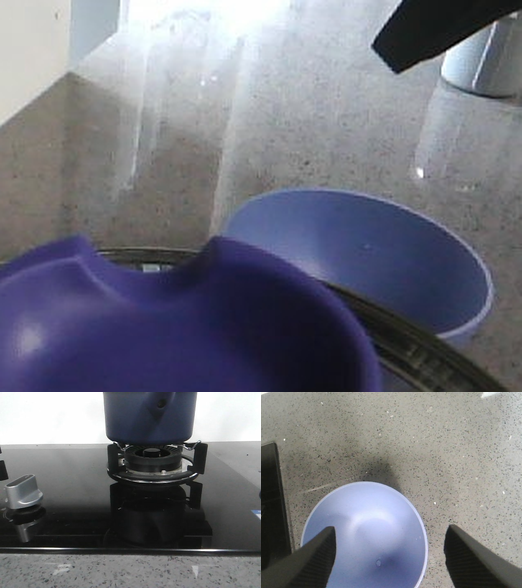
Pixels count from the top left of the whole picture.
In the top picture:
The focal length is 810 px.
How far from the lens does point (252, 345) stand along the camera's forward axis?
108mm

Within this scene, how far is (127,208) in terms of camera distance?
58.6 centimetres

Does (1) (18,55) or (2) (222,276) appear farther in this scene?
(1) (18,55)

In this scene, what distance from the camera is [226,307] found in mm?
112

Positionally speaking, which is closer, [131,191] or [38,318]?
[38,318]

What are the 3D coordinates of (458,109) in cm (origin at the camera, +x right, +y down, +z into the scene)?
(19.9, -8.8, 87.0)

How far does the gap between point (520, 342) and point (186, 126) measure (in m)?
0.333

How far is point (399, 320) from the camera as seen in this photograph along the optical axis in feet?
0.605

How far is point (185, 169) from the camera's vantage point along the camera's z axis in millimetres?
655

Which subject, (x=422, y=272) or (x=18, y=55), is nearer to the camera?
(x=422, y=272)

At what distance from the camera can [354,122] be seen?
31.37 inches

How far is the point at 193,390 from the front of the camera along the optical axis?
103 millimetres

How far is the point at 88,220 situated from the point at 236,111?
25.1 centimetres

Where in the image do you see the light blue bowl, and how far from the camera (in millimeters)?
(373, 248), 526 millimeters

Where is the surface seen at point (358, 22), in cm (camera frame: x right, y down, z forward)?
(12.2, -22.2, 107.9)

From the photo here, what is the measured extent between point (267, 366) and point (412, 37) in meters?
0.351

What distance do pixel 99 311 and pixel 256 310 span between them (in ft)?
0.070

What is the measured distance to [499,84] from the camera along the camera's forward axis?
36.02 inches
